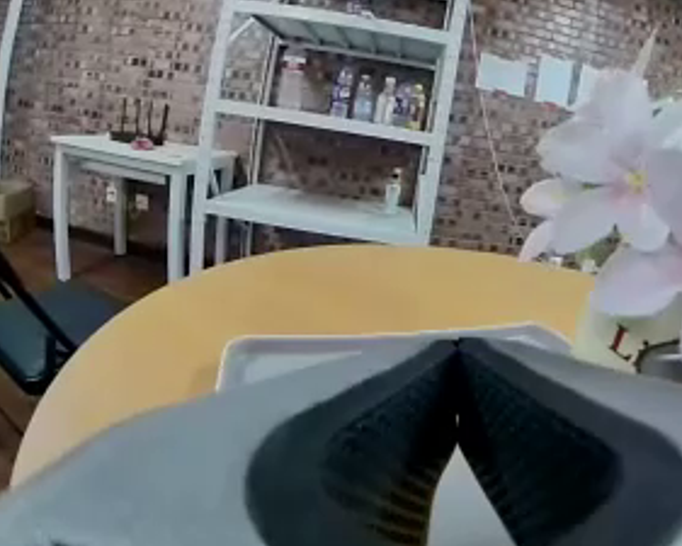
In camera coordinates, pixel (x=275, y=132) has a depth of 213.7 centimeters.
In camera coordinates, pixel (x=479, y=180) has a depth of 203.9 centimeters.
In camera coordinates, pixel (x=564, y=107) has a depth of 177.9 centimeters.
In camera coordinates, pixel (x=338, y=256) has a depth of 75.7 centimeters.
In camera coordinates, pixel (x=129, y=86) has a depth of 220.0 centimeters.
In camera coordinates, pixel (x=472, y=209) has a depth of 211.1 centimeters.
